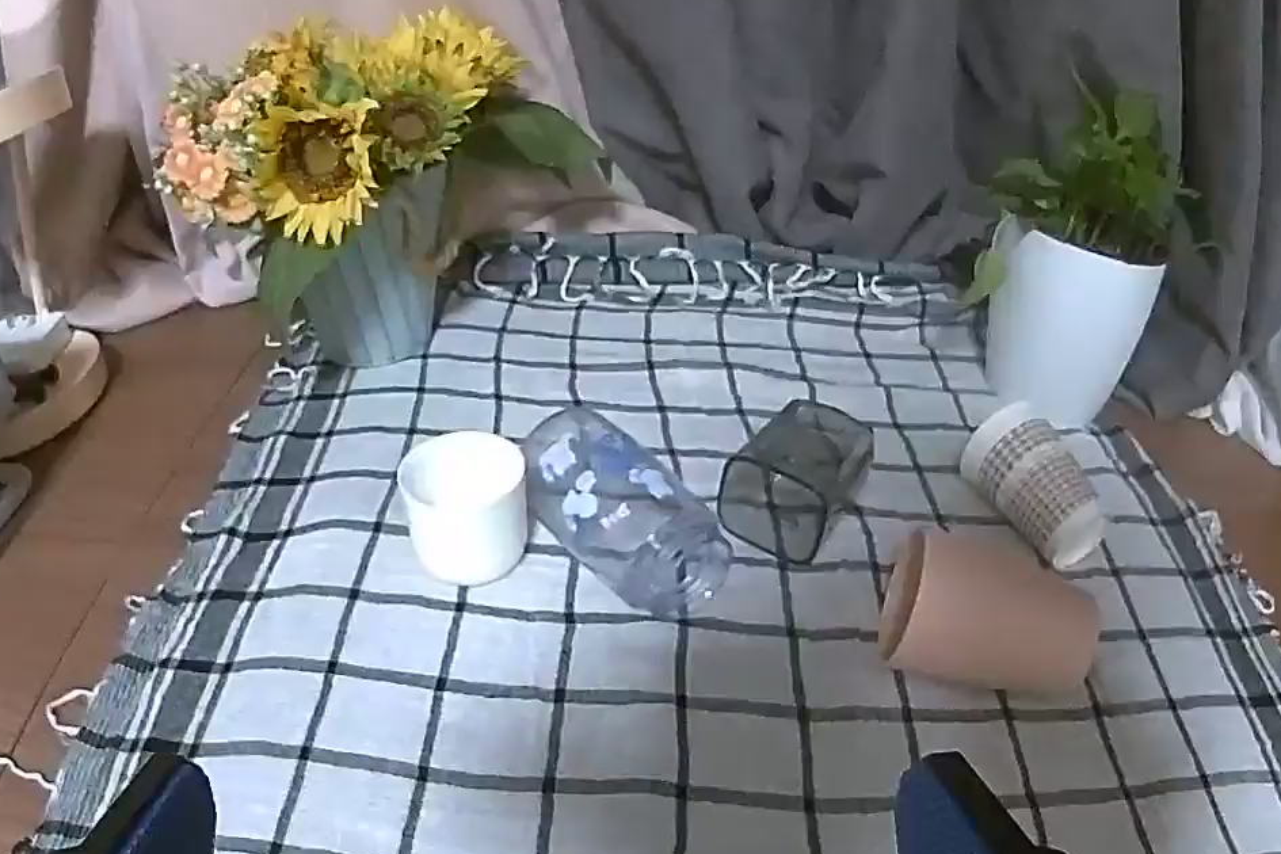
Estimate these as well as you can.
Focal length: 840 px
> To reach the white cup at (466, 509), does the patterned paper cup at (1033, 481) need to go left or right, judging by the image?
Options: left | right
left
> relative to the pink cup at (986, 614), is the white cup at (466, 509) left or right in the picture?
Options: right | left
left
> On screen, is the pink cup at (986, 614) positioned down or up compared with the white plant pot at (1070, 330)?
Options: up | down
down
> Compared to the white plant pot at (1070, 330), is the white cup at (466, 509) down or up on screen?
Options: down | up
down
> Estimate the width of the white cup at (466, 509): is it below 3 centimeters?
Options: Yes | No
No
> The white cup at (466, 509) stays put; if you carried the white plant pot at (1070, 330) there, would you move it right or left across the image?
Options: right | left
left
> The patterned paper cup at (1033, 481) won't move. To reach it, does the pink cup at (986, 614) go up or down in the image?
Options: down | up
up
